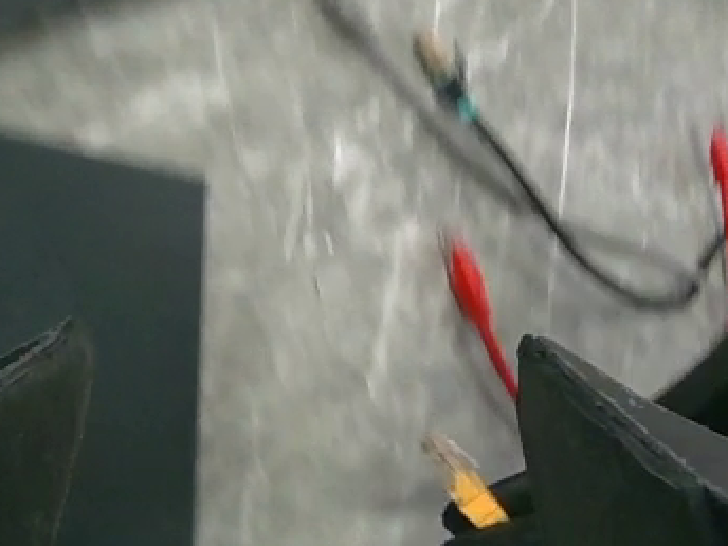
Which is further into the scene, the point at (x=443, y=492) or the point at (x=627, y=191)? Answer: The point at (x=627, y=191).
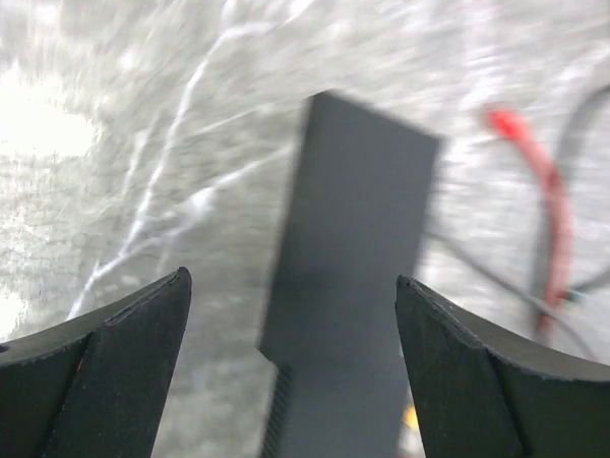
Which is further into the scene, the point at (x=544, y=275) or the point at (x=341, y=328)? Answer: The point at (x=544, y=275).
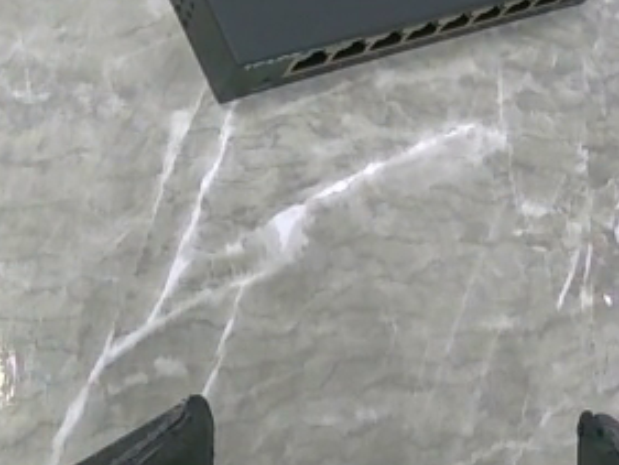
Which is further into the scene, the point at (x=562, y=188) or the point at (x=302, y=25)? Answer: The point at (x=562, y=188).
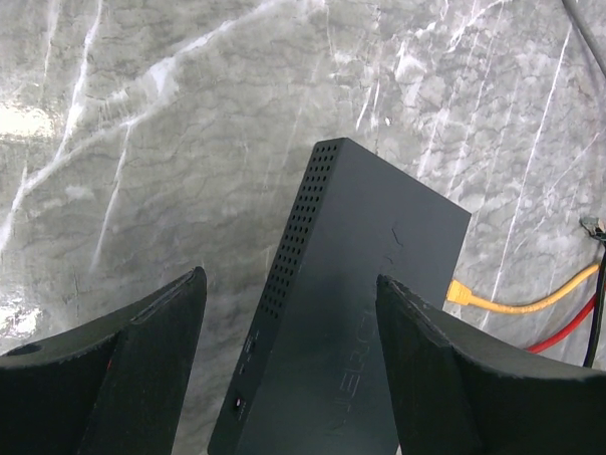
Which is further into the scene, the point at (x=240, y=85) or the point at (x=396, y=156)? Answer: The point at (x=396, y=156).
